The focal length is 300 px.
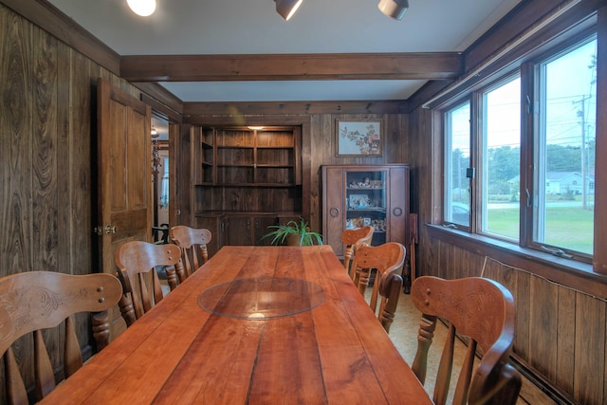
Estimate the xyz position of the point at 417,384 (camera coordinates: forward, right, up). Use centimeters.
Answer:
(66, 25, -40)

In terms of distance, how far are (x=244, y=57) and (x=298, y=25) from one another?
2.23 feet

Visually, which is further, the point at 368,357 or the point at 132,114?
the point at 132,114

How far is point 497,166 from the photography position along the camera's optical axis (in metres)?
2.42

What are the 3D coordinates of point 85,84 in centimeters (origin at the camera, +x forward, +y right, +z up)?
(230, -166, 90)

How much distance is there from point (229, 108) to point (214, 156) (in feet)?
2.45

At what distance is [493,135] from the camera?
246cm

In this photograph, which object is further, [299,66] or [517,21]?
[299,66]

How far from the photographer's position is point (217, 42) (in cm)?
242

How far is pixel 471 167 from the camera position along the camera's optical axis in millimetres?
2668

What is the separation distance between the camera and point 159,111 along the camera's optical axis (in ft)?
11.2

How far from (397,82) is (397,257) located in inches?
103

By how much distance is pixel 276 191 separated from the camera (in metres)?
4.70

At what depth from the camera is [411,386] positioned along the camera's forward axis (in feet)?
2.14

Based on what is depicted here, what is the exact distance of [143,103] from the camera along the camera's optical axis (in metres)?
2.86

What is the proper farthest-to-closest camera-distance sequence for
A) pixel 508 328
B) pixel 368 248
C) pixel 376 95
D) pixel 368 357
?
pixel 376 95
pixel 368 248
pixel 368 357
pixel 508 328

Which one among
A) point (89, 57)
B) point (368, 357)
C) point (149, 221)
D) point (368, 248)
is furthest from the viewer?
point (149, 221)

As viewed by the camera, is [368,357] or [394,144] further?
[394,144]

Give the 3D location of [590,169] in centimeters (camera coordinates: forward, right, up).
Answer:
(162, 154, 18)

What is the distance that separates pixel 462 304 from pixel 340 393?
15.9 inches

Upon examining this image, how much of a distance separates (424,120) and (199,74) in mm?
2455

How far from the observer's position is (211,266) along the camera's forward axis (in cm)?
169

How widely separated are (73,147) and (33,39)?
0.69 metres
